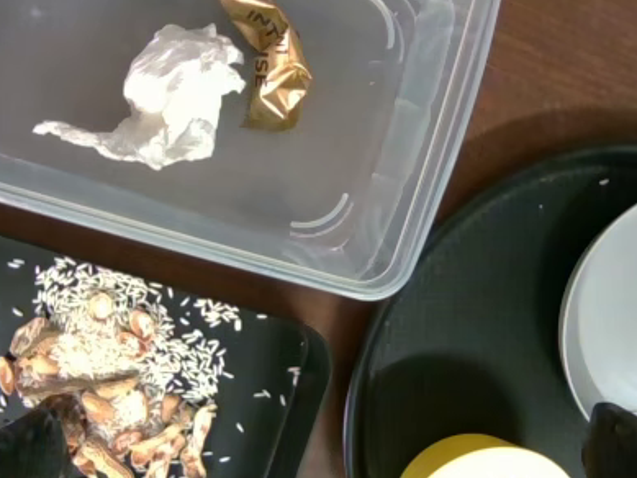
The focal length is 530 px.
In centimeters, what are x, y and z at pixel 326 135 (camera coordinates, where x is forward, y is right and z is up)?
(32.5, 0.5, 6.3)

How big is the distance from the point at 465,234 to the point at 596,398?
14.6 cm

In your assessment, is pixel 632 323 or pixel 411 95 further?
pixel 632 323

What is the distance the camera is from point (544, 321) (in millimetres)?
347

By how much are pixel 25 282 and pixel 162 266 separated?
7.9cm

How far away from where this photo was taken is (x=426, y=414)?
34.4cm

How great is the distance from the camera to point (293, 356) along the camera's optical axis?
0.333 meters

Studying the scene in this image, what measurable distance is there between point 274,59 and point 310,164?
0.066 meters

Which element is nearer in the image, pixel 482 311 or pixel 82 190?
pixel 82 190

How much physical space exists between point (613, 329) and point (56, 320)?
0.355 metres

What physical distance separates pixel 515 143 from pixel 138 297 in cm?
25.4

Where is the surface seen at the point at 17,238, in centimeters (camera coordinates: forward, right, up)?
(31.2, -17.6, 0.0)

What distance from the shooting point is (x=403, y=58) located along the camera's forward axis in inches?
12.84

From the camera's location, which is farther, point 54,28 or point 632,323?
point 632,323

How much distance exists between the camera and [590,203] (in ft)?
1.128

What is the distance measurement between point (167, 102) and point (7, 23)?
0.398 ft

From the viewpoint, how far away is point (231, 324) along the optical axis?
0.327 meters

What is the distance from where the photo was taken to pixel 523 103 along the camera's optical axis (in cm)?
33.9

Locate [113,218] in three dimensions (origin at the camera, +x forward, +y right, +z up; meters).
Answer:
(0.267, -0.102, 0.010)

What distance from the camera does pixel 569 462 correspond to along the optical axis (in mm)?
356

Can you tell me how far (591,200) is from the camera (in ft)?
1.128
